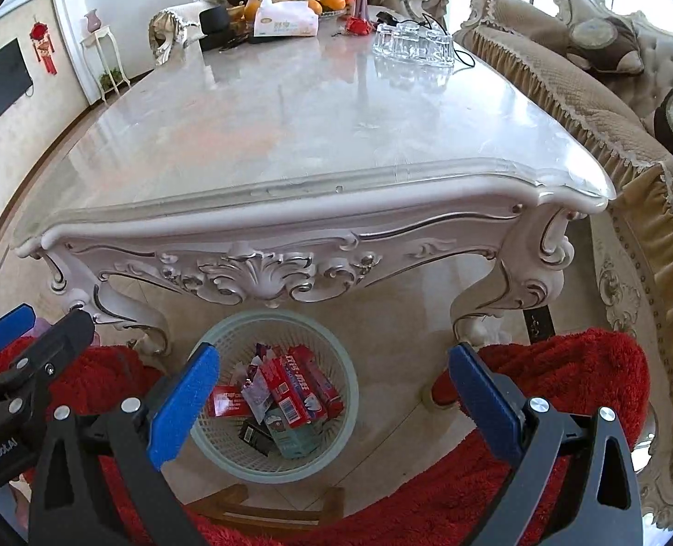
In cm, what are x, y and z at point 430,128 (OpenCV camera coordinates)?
(8.0, -12.1, 20.8)

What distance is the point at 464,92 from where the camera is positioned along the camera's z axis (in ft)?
0.847

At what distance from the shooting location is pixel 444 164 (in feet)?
0.598

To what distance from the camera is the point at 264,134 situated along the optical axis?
21.1cm

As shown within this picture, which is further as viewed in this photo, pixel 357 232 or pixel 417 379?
pixel 417 379

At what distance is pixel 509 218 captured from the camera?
263 millimetres

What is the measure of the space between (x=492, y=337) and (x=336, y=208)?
1.611 feet

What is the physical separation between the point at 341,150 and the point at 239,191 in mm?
78

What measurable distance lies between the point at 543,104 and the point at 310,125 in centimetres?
86.5

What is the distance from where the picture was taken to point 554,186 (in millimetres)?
178

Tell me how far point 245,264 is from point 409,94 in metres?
0.245

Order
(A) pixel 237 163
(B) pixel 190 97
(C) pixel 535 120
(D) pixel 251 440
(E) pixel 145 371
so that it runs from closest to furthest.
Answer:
(A) pixel 237 163, (C) pixel 535 120, (B) pixel 190 97, (D) pixel 251 440, (E) pixel 145 371

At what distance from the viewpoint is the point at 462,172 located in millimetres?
182

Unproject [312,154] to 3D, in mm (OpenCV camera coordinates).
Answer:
(-17, -85, 191)

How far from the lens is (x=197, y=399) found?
0.276 feet

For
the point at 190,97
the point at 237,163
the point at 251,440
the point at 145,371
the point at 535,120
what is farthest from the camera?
the point at 145,371

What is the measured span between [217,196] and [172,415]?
149mm

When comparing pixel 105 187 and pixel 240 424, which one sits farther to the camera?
pixel 240 424

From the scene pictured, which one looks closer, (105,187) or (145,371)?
(105,187)

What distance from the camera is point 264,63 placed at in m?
0.345

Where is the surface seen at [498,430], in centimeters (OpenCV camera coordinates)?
(4.8, 4.7, 6.4)

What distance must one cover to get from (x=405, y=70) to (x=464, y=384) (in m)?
0.369

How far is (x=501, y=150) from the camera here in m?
0.192
